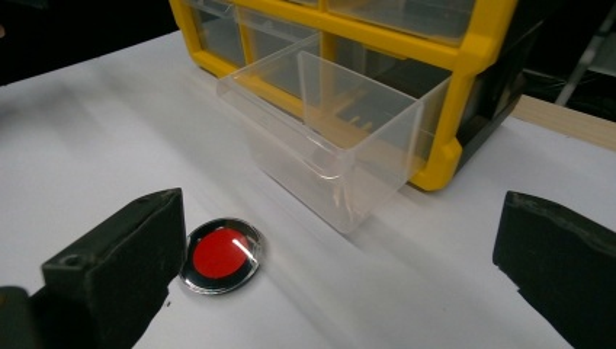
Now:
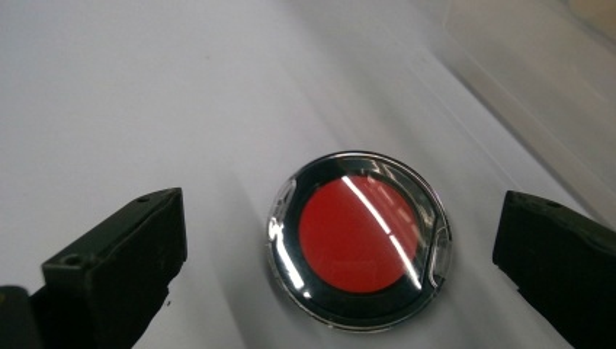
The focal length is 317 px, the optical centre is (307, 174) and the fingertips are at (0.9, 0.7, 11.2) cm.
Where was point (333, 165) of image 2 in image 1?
[207, 227]
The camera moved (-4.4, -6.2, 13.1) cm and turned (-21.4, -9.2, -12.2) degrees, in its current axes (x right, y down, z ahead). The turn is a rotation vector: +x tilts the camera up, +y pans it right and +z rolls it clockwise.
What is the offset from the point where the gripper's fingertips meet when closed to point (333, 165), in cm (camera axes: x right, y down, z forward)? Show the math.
In image 1: (207, 227)
Lens distortion: small
With the camera's turn undone = (207, 227) rotated by (21.4, 9.2, 12.2) degrees = (263, 91)
Shift in y = 91 − 165 = -74 px
Pixels from centre = 91 − 174 = -83 px
Depth = (focal length × move down − pixels from centre × move ahead) ÷ shift = (317 × (-6.2) − (-83) × 13.1) ÷ (-74) = (-1965.4 − (-1087.3)) ÷ (-74) = -878.1 ÷ (-74) = 11.9 cm
Right of the camera = (x − centre x) × depth ÷ focal length = (333 − 307) × 11.9 ÷ 317 = 1.0 cm
Down from the camera = (y − centre y) × depth ÷ focal length = (165 − 174) × 11.9 ÷ 317 = -0.3 cm
From the fingertips = (right, down, depth) − fingertips = (1.0, -0.3, 11.9) − (0.9, 0.7, 11.2) = (0.1, -1.0, 0.7) cm
Between the fingers? maybe
